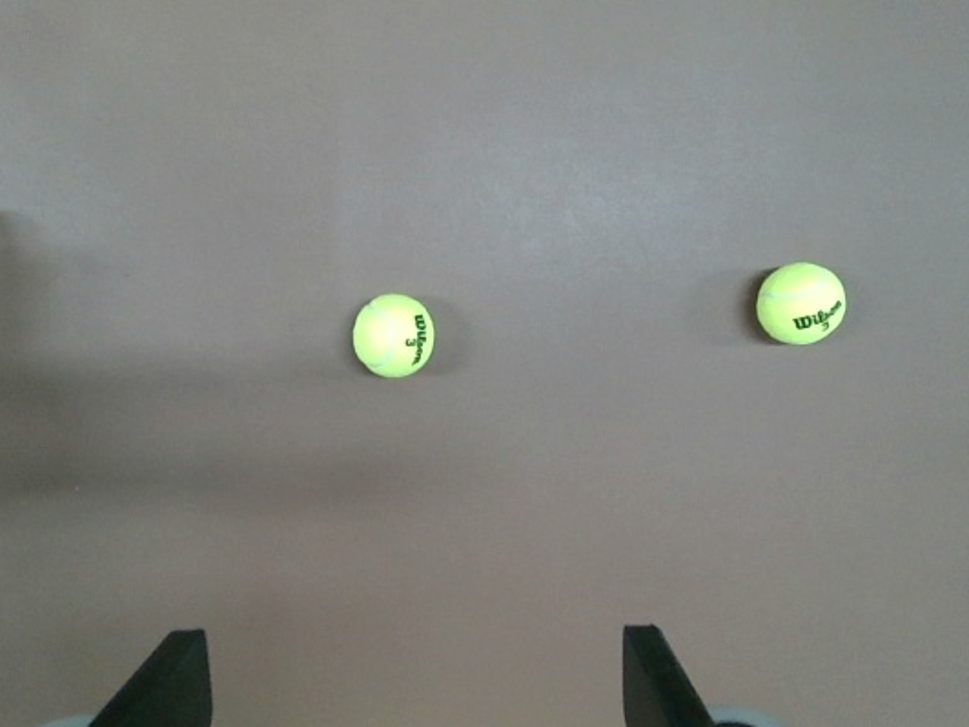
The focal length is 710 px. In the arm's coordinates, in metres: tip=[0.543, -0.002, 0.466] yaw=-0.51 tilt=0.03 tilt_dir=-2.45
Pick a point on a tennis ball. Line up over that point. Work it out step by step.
Tennis ball: pixel (392, 327)
Going straight down, the gripper lands at: (452, 374)
Error right in the picture ≈ -0.045 m
Error up in the picture ≈ 0.047 m
Picture right, in the arm's axes = (cos(yaw), sin(yaw)) = (cos(-0.51), sin(-0.51)) = (0.873, -0.488)
Picture up, in the arm's axes = (-sin(yaw), cos(yaw)) = (0.488, 0.873)
Move = error right × picture right + error up × picture up = -0.045 × (0.873, -0.488) + 0.047 × (0.488, 0.873) = (-0.016, 0.063) m
New position = tip + move = (0.543, -0.002) + (-0.016, 0.063) = (0.527, 0.061) m
Length of the move = √((-0.016)² + 0.063²) = 0.065 m
Lined up to begin with (within 0.02 m)? 0.065 ≥ 0.02, so no
